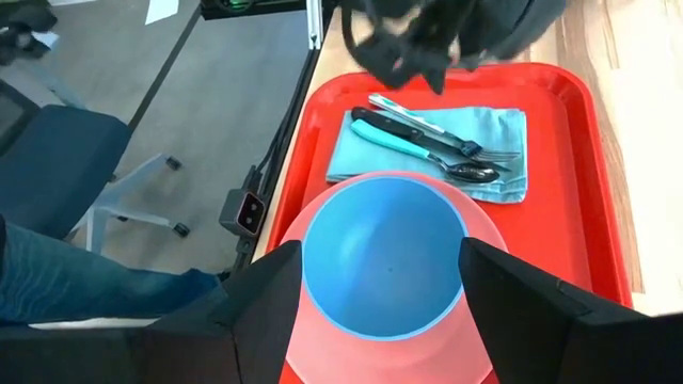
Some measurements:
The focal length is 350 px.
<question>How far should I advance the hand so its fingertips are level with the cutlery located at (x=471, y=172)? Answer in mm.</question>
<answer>280 mm</answer>
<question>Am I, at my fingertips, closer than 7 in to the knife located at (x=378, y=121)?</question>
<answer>no</answer>
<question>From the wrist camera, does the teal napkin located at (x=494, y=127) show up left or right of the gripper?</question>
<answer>right</answer>
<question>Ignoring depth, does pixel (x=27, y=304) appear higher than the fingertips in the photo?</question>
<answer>no</answer>
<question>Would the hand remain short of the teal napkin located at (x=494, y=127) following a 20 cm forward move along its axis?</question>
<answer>yes</answer>
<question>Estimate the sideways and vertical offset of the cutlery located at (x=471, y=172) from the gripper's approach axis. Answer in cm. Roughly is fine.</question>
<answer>right: 13 cm, then down: 6 cm</answer>
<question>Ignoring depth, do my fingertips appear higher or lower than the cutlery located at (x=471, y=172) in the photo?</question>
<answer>lower</answer>
